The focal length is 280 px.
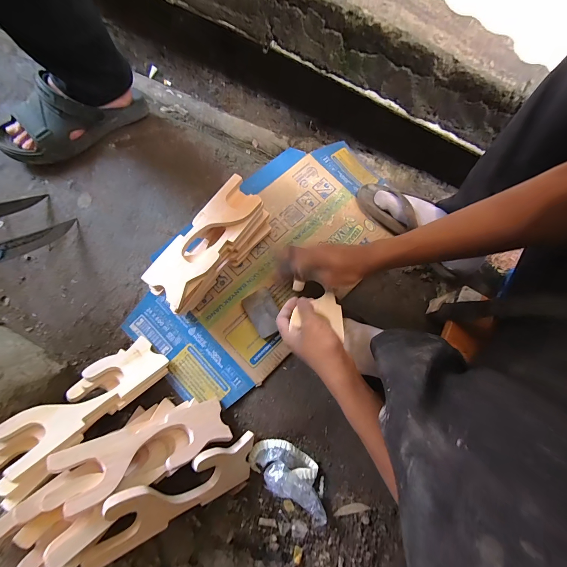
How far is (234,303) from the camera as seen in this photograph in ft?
1.723

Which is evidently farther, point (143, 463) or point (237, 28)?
point (237, 28)

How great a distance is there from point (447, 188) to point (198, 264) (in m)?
0.716

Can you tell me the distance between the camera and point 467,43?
21.19 inches

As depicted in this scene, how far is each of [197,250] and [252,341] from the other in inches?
7.39

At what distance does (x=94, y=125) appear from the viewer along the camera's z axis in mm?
570

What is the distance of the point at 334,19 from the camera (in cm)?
56.2

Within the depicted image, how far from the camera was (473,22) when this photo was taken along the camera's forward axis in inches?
21.45

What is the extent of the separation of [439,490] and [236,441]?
1.344ft

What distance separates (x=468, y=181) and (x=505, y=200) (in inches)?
6.97

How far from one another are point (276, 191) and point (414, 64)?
1.222 ft

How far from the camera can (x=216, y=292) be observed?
529mm

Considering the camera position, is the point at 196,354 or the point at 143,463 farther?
the point at 196,354

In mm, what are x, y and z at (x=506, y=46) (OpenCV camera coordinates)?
(423, -449, 539)

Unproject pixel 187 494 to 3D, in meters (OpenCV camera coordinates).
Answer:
(-0.136, 0.299, 0.403)

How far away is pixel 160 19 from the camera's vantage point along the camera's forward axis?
710 millimetres

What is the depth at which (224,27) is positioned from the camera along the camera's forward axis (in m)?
0.657

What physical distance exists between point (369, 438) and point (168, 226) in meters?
0.485

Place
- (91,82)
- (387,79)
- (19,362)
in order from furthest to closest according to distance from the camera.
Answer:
(387,79) → (91,82) → (19,362)

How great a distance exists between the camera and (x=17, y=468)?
344 millimetres

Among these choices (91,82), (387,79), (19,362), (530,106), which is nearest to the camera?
(530,106)

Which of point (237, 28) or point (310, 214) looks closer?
point (310, 214)

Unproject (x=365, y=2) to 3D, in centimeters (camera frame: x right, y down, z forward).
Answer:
(15.4, -53.0, 53.6)
